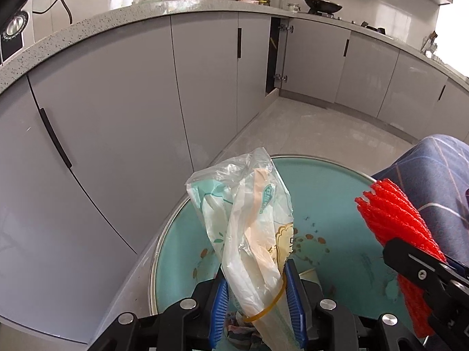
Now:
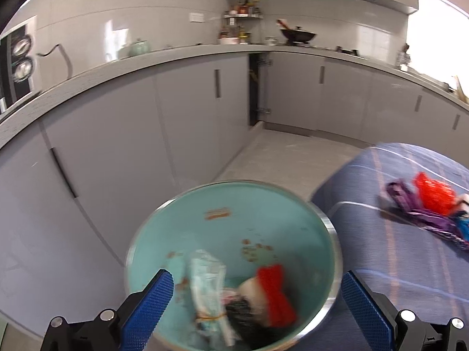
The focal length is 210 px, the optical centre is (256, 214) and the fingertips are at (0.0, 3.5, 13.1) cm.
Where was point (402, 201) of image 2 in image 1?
out of view
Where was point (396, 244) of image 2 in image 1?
out of view
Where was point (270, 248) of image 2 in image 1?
[322, 240]
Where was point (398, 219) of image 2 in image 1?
out of view
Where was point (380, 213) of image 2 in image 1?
[462, 222]
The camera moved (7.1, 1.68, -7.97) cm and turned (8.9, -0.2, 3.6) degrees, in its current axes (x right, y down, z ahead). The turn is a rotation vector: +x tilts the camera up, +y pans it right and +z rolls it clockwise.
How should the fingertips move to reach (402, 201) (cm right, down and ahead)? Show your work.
Same point in image 1: out of view, so can't triangulate
Depth by eye ≈ 19.4 cm
Right of the camera ≈ 16.4 cm
Down from the camera ≈ -1.4 cm
Offset = (right, down, depth) − fingertips = (16.4, -1.4, 19.4) − (0.0, 3.5, 13.1) = (16.4, -4.9, 6.3) cm
Is that point where the fingertips would close? no
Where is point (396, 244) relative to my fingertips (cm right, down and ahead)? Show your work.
Same point in image 1: out of view, so can't triangulate
Depth by eye ≈ 18.1 cm
Right of the camera ≈ 14.5 cm
Down from the camera ≈ 3.2 cm
Offset = (right, down, depth) − fingertips = (14.5, 3.2, 18.1) − (0.0, 3.5, 13.1) = (14.5, -0.3, 5.0) cm
Is that point where the fingertips would close? no
